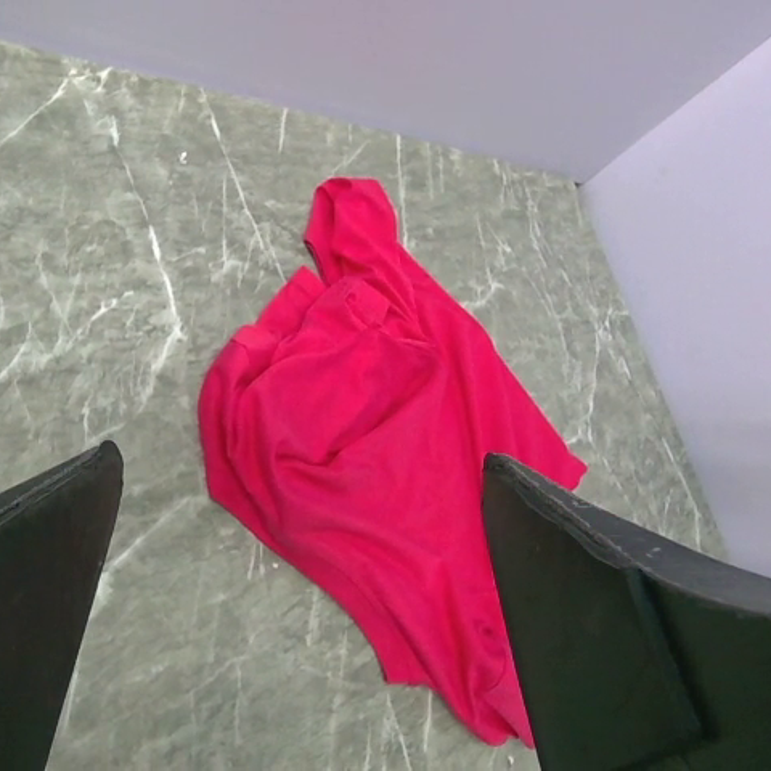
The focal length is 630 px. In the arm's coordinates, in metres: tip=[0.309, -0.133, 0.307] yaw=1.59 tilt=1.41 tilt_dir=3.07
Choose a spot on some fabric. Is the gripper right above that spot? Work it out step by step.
Fabric: at (355, 408)
Where the gripper would land: (70, 621)
Gap right in the picture ≈ 0.180 m
Gap up in the picture ≈ 0.175 m
Picture right, in the arm's axes = (cos(yaw), sin(yaw)) = (cos(1.59), sin(1.59)) = (-0.019, 1.000)
Picture up, in the arm's axes = (-sin(yaw), cos(yaw)) = (-1.000, -0.019)
Move = gap right · picture right + gap up · picture up = 0.180 · (-0.019, 1.000) + 0.175 · (-1.000, -0.019) = (-0.178, 0.177) m
New position = tip + move = (0.309, -0.133) + (-0.178, 0.177) = (0.131, 0.044) m
Distance to move = √((-0.178)² + 0.177²) = 0.251 m
Lined up (within 0.02 m)? 0.251 ≥ 0.02, so no
